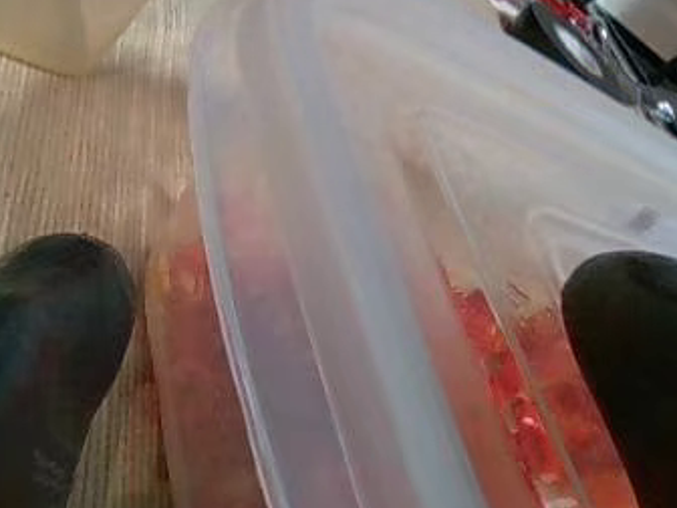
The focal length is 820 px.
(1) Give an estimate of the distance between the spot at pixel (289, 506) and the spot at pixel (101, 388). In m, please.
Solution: Estimated: 0.033 meters.
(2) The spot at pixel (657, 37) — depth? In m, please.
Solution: Somewhere near 0.681 meters.
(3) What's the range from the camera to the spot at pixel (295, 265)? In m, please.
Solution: I'd estimate 0.087 meters.
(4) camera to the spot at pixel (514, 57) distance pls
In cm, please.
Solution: The depth is 16.8 centimeters.
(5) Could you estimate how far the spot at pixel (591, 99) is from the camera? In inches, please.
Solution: Roughly 7.5 inches.
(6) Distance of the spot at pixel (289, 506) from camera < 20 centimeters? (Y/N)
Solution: Y.
